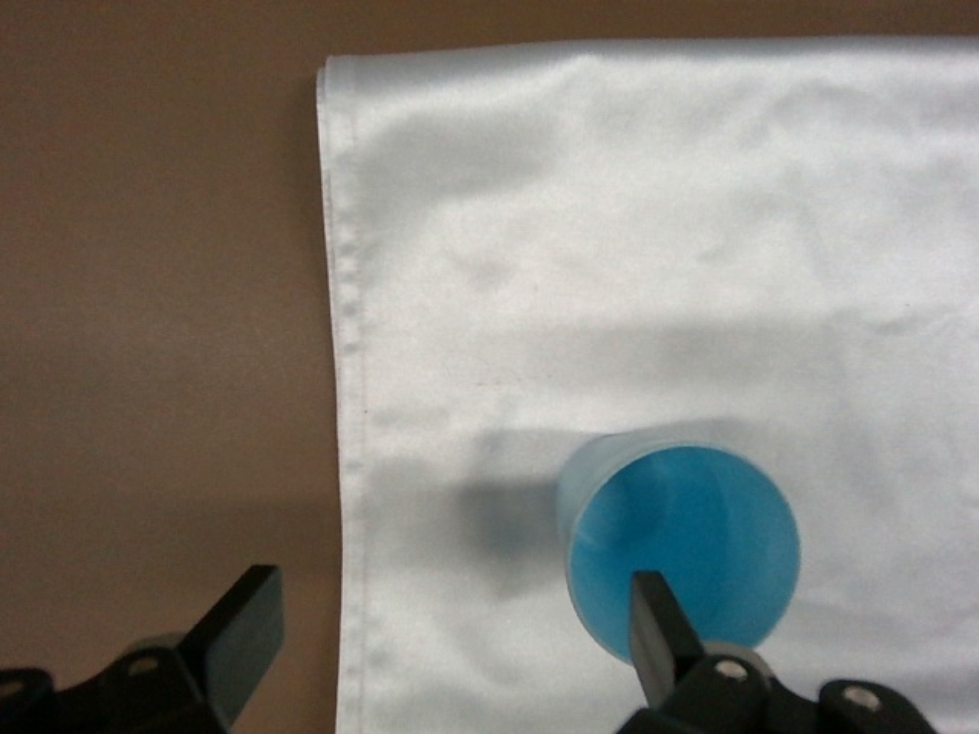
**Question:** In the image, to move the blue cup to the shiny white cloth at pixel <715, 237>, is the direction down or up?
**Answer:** up

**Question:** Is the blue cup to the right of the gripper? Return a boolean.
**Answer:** True

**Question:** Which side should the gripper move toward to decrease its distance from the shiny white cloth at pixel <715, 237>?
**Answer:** right

